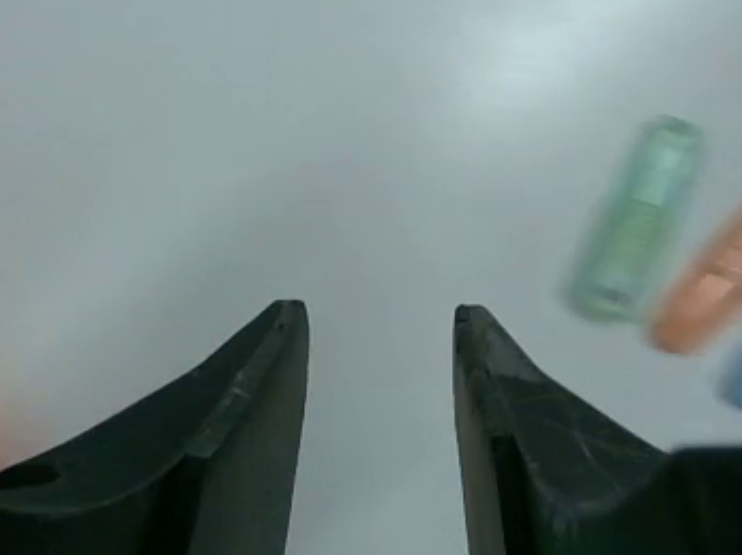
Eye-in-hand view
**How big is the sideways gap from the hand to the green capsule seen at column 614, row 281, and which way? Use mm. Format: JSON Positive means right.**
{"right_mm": 91}

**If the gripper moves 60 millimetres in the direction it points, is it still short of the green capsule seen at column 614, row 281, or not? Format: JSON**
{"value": true}

